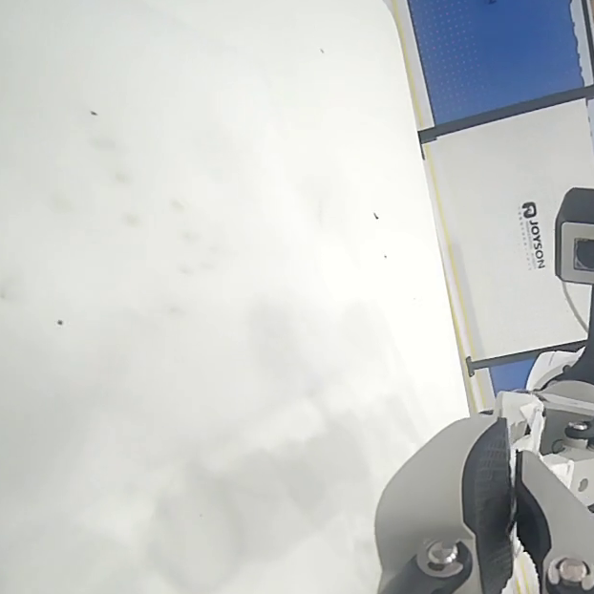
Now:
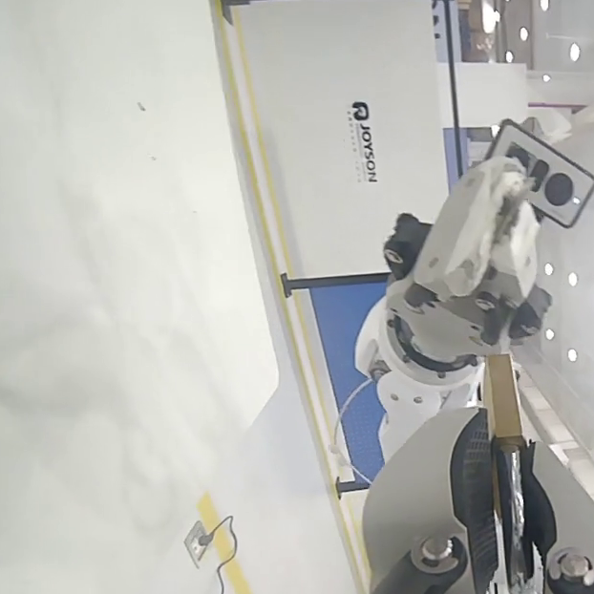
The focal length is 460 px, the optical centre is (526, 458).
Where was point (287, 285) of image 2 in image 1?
[471, 366]
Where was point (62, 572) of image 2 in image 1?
[318, 593]
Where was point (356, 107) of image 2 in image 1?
[526, 207]
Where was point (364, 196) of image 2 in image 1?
[533, 282]
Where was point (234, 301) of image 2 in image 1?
[441, 371]
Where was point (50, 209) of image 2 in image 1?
[321, 295]
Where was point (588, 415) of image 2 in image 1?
out of view
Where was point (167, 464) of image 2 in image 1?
hidden
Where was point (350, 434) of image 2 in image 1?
hidden
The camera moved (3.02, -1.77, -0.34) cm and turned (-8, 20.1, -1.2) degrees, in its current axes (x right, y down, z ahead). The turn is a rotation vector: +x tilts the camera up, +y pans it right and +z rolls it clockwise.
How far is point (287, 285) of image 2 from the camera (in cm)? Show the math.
In image 1: (471, 366)
Lens distortion: small
Without the rotation = (471, 366) rotated by (8, -20.1, 1.2) degrees = (289, 278)
Disparity in y = 278 - 285 = -7 px, too small to triangulate
Estimated depth: about 285.4 cm
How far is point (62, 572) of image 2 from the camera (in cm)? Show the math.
In image 1: (318, 593)
Lens distortion: too large to triangulate
Estimated depth: about 23.6 cm
